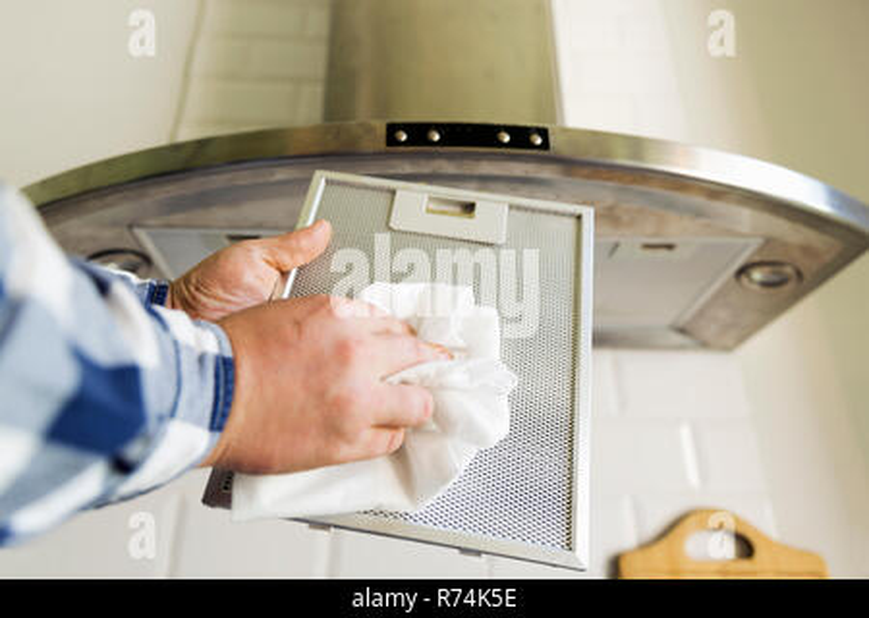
Between the black mounting strip with screw at [466, 136] and the aluminum mesh filter at [539, 364], which is nearer the lens?
Answer: I'd say the aluminum mesh filter.
For the metal filter frame at [576, 420] and pixel [346, 398], how much farther from the camera is the first?
Answer: Roughly 7.6 cm farther from the camera.
Assess if pixel [562, 294] is at a larger distance from the camera than the crumpled cloth at [423, 445]. Reply YES or NO.
Answer: YES
Does pixel [153, 188] fall at a range of less than 100 cm from the camera? Reply YES or NO.
Answer: YES
Camera distance of pixel [530, 37]?
Answer: Roughly 97.9 cm from the viewpoint.
what's the real distance the black mounting strip with screw at [466, 136] to the metal filter frame at [576, 420]
Answer: My estimate is 31.9 cm.
